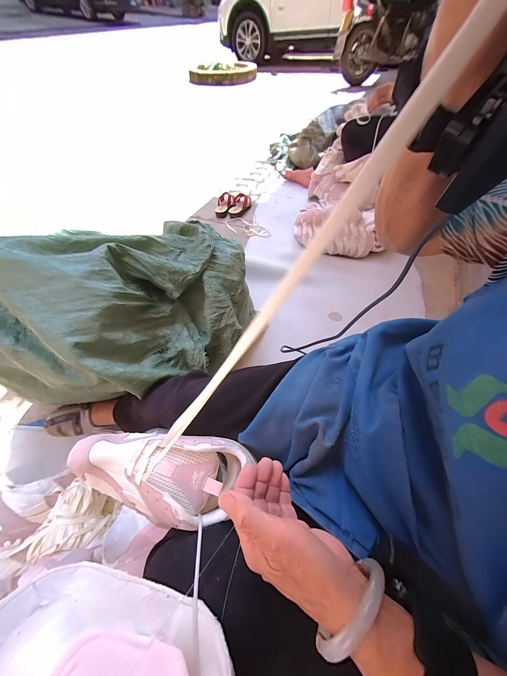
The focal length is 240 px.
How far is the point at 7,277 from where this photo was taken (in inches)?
16.07

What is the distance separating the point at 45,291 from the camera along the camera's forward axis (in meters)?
0.408

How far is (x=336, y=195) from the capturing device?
4.280ft

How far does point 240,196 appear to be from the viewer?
58.88 inches

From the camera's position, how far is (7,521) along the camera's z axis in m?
0.450

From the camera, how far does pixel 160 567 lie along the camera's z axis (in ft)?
0.836

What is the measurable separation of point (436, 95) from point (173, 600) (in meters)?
0.390

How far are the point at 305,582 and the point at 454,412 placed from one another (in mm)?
171

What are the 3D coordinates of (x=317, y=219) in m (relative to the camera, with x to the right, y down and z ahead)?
(0.291, -0.540, 1.093)

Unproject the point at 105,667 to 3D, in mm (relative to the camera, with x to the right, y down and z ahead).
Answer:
(-125, 279, 204)

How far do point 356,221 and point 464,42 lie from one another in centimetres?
116.4

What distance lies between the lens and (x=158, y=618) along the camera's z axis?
0.734ft

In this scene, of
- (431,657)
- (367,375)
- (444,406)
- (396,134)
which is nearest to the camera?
(396,134)

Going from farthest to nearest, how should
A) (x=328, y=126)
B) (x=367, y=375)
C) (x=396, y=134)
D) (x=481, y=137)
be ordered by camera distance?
1. (x=328, y=126)
2. (x=367, y=375)
3. (x=481, y=137)
4. (x=396, y=134)

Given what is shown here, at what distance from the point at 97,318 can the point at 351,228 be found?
1.074 m

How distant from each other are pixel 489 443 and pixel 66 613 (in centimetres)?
40.5

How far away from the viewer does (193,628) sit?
0.723 ft

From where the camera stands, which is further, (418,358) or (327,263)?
(327,263)

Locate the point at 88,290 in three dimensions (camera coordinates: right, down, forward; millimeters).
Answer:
(-290, -83, 422)

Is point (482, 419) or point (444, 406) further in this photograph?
point (444, 406)

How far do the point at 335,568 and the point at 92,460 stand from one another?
0.300 metres

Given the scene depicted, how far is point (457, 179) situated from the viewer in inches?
5.84

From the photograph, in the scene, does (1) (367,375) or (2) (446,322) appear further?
(1) (367,375)
